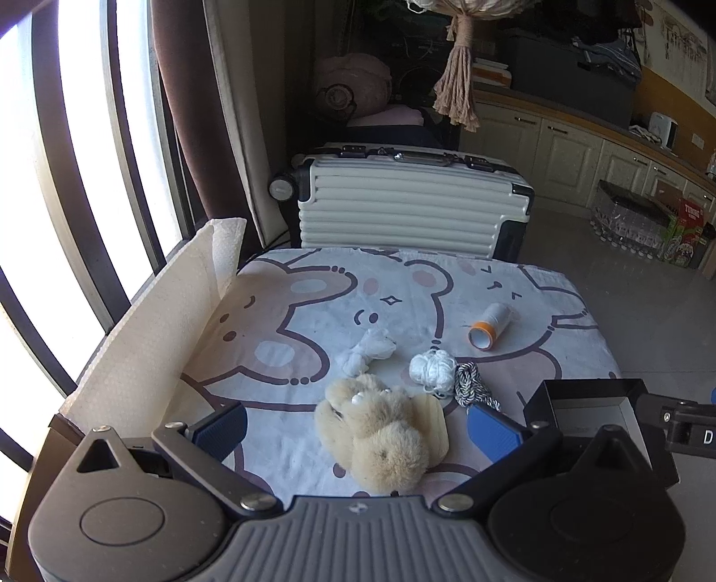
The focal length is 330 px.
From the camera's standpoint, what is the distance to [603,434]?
76 mm

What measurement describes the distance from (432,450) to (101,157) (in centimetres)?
63.2

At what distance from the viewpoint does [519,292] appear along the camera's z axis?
1.984 ft

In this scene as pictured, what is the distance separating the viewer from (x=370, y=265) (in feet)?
2.124

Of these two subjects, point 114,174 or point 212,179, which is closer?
point 114,174

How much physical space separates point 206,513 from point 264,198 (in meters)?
0.650

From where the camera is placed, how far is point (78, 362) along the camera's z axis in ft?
1.230

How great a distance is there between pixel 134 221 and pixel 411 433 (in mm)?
555

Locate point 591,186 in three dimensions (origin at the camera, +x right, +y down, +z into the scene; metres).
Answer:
(1.150, -0.685, 1.225)

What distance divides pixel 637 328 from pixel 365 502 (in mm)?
1157

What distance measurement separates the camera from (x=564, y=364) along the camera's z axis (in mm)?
469

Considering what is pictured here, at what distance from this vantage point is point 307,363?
1.561ft

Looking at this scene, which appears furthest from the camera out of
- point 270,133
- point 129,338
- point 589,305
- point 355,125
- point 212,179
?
point 589,305

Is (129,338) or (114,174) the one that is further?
(114,174)

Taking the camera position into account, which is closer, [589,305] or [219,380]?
[219,380]

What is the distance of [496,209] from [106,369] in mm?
704

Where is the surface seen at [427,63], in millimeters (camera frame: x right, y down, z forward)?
(290, -1077, 1030)

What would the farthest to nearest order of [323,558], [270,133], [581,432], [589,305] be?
[589,305]
[270,133]
[581,432]
[323,558]

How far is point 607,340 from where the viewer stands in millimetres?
754

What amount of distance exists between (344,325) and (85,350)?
16.92 inches

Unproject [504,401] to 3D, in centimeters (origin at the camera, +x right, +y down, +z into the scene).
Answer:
(20.4, 10.4, 42.2)

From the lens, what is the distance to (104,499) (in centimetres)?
4.9

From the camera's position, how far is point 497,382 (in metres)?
0.448
